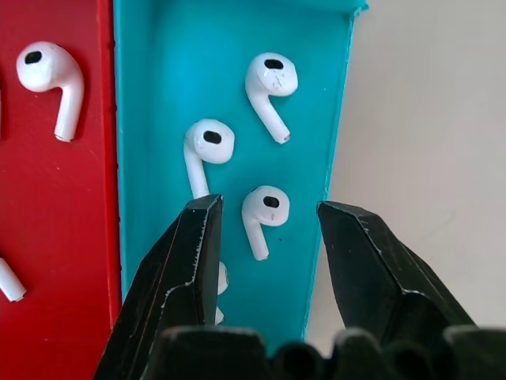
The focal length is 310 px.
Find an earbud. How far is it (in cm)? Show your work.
Location: (262, 208)
Endpoints: (249, 240), (277, 188)
Apparent size = √((277 − 249)² + (240 − 188)²) = 59 px
True size ≈ 2.4 cm
Distance = focal length × true size ÷ apparent size = 310 × 2.4 ÷ 59 = 12.6 cm
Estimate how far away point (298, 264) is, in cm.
13.5
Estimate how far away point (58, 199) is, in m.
0.119
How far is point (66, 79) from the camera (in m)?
0.102
